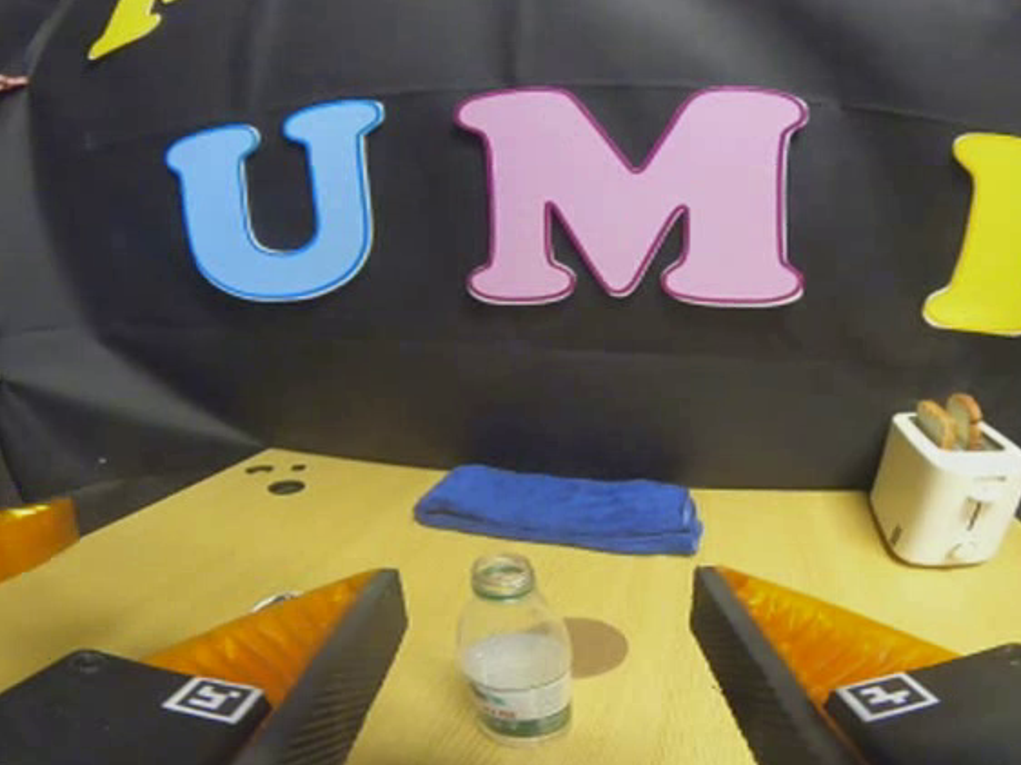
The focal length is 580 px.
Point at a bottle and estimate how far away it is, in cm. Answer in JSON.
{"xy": [509, 629], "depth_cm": 26.5}
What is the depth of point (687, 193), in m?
0.570
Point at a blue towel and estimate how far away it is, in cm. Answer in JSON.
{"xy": [524, 506], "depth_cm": 66.6}
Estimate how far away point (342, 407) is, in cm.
75.8
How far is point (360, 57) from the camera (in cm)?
54.8
